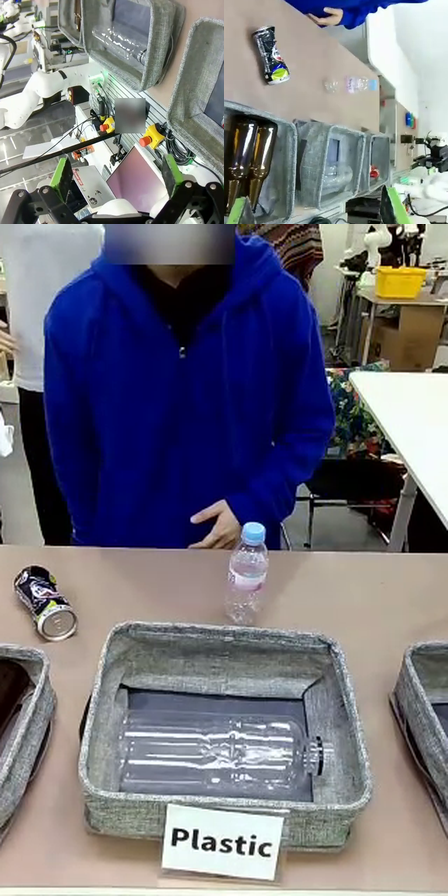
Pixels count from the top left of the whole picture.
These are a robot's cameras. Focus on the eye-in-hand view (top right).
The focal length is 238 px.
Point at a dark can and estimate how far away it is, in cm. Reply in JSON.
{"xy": [270, 55], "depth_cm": 50.0}
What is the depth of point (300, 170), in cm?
58.4
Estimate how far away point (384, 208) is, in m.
0.13
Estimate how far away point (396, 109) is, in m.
1.96
